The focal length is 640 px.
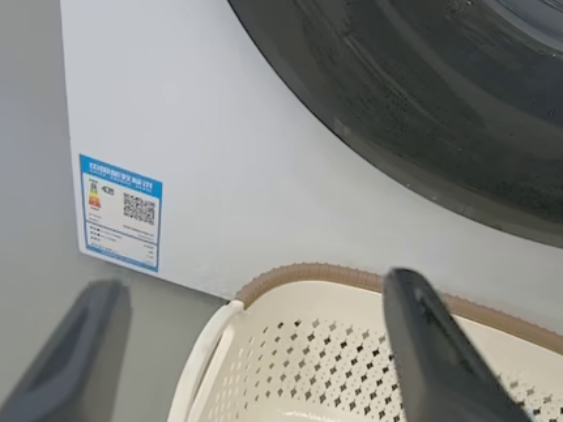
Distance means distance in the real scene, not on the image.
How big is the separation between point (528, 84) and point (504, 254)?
146 millimetres

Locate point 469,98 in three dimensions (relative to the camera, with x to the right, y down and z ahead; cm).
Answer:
(9.6, -5.8, 33.0)

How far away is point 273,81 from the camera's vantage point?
0.38m

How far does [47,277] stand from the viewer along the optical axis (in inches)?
22.08

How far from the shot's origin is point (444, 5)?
31.5 centimetres

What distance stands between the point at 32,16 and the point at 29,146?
23.8 cm

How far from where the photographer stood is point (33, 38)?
2.510ft

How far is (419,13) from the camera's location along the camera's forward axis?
31.5cm

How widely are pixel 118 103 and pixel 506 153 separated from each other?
251mm

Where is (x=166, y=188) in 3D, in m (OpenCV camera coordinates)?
(-0.088, -0.017, 0.477)

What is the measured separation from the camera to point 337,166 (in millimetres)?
418

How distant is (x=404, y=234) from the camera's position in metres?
0.45

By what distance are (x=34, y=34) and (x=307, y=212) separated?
0.51 m

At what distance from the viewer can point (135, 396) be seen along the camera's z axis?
506mm

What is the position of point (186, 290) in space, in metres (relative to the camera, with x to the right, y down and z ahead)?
(-0.088, 0.071, 0.579)

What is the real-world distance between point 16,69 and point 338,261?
47.1 centimetres

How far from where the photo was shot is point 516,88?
1.074 ft
